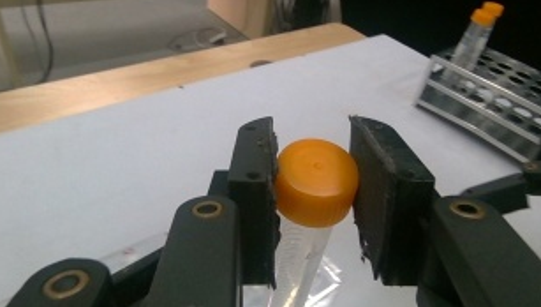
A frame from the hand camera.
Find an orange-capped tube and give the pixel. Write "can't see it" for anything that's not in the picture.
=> (314, 186)
